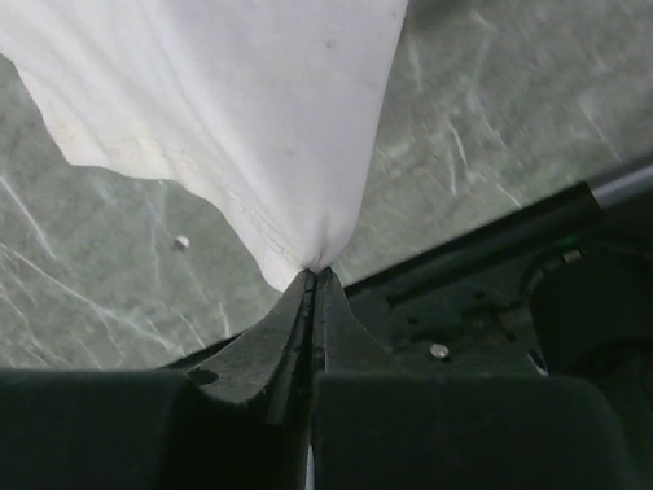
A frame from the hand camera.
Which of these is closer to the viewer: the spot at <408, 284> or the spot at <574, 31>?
the spot at <574, 31>
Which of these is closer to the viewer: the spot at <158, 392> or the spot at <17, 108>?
the spot at <158, 392>
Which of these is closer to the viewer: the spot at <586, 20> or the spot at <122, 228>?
the spot at <586, 20>
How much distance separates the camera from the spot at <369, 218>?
256 mm
